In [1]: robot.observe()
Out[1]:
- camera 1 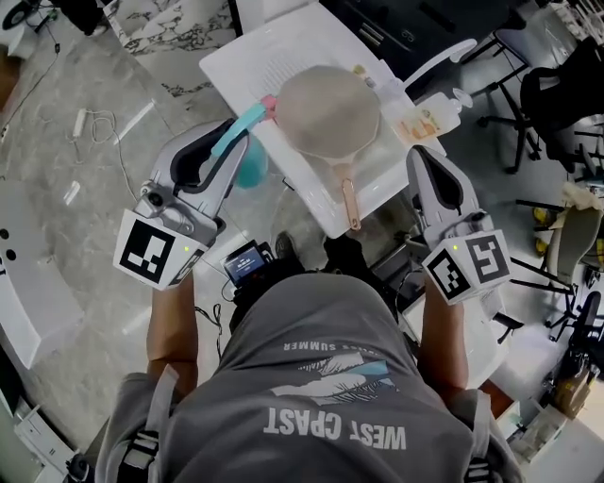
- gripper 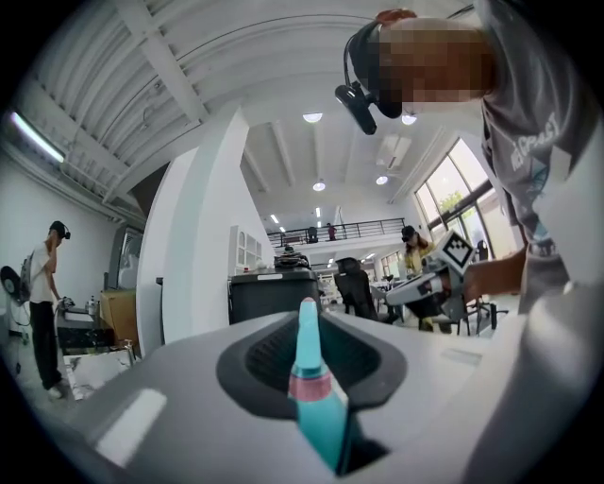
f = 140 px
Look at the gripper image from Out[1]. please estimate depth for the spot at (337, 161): Around 5.86 m.
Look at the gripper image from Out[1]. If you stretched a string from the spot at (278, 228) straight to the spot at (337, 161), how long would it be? Around 4.35 m.
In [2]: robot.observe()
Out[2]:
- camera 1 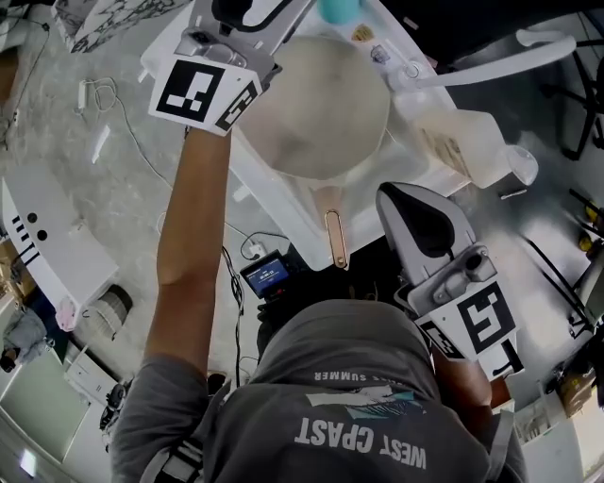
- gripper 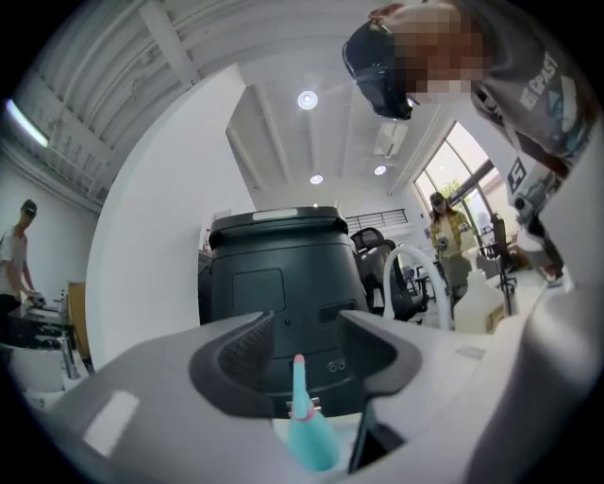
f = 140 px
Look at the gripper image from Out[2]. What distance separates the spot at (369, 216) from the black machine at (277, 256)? Around 6.93 m.
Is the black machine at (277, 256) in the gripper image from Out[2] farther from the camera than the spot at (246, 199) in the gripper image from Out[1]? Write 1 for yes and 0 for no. 0
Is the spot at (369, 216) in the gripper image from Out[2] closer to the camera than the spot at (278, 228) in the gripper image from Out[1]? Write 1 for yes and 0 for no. 1
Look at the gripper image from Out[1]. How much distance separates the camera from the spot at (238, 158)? Around 0.92 m.
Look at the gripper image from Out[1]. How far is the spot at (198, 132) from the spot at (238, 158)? Around 0.74 m.
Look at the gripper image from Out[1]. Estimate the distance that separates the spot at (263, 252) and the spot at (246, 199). Around 1.29 m.
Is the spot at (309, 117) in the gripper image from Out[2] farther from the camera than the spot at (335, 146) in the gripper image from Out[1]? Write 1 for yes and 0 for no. 0
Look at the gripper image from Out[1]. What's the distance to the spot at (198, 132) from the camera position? Around 1.02 m.
